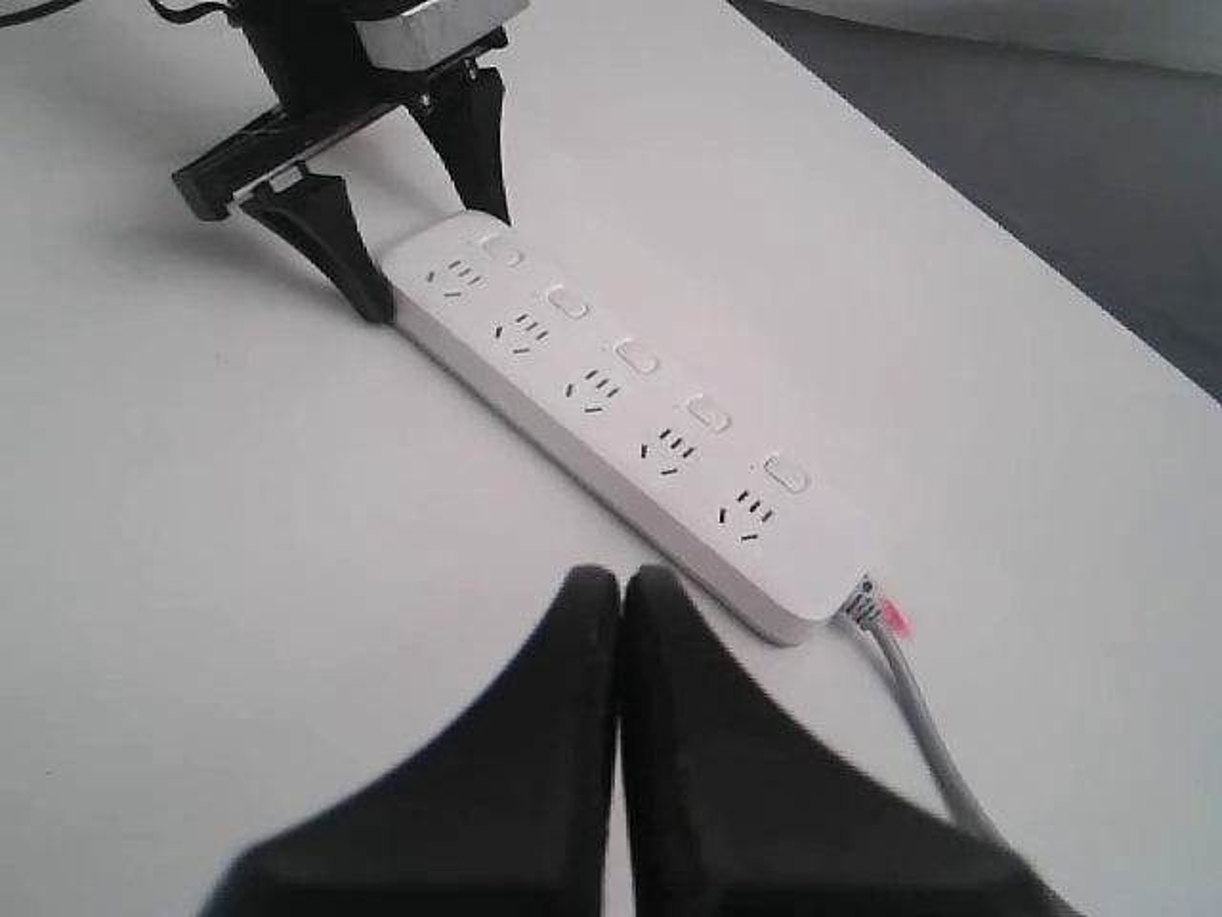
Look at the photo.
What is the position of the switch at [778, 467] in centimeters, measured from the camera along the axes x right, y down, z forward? (7.2, 2.1, 40.2)
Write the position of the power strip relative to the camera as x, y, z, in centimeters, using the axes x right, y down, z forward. (6.0, 4.3, 38.0)
